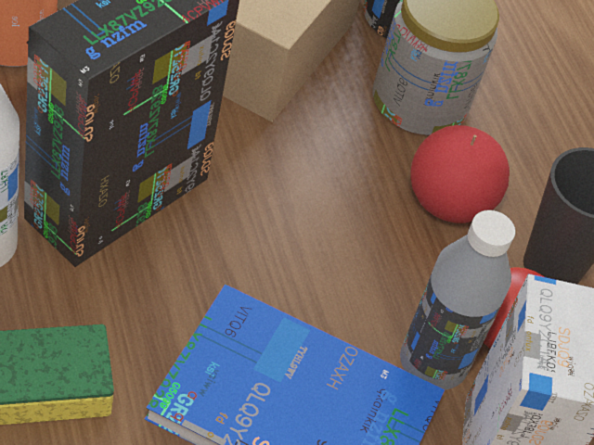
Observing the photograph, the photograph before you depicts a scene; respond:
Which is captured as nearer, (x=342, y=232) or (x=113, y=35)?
(x=113, y=35)

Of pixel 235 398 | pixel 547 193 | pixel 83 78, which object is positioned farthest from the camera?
pixel 547 193

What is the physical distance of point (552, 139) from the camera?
1.268 meters

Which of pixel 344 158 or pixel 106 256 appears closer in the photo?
pixel 106 256

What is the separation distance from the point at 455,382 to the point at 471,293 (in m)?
0.117

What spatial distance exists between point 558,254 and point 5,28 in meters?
0.489

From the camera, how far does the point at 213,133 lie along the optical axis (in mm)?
1125

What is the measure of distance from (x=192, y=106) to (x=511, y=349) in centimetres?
30.5

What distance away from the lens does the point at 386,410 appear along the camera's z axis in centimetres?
104.4

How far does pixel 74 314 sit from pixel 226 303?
0.115 metres

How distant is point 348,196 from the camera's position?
118.8cm

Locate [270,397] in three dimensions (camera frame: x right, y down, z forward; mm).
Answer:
(-19, 128, 1034)

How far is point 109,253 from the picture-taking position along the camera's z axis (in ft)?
3.644

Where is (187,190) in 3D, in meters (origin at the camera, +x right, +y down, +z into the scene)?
(-0.090, -0.026, 1.157)

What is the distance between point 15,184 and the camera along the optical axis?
1.030 meters

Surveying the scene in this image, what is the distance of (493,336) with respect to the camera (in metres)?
1.078

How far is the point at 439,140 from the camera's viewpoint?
1.150m
